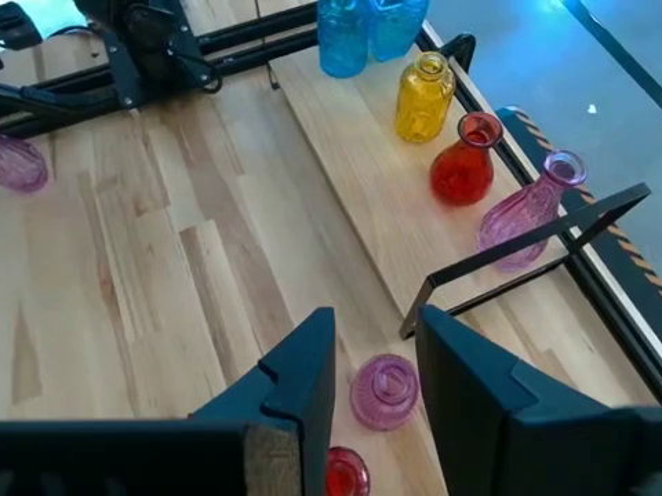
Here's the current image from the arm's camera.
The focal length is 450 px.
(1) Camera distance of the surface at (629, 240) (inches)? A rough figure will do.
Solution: 58 inches.
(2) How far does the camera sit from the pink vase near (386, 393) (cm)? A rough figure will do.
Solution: 36 centimetres.
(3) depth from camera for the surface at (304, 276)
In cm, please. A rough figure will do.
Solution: 52 centimetres.
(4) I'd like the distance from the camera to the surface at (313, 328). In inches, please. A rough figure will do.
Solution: 4 inches.
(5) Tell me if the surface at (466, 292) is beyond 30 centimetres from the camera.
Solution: Yep.
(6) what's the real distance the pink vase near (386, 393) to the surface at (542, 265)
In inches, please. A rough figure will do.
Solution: 9 inches.
